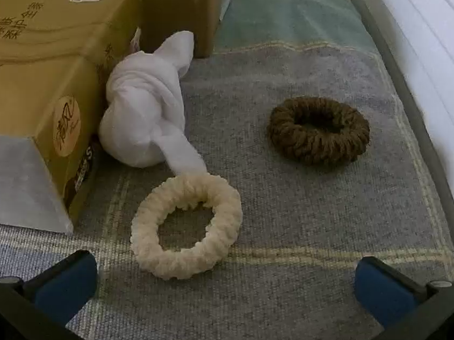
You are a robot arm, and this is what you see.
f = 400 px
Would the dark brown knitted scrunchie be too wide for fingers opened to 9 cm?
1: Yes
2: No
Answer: 2
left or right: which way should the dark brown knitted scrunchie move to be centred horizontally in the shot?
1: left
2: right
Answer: 1
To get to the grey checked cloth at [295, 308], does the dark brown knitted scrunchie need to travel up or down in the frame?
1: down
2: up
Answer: 1
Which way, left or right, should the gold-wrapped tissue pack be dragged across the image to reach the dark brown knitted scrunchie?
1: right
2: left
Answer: 1
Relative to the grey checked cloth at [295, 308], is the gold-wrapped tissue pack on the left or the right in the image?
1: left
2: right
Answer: 1
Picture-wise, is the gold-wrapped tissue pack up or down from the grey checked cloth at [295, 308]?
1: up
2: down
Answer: 1
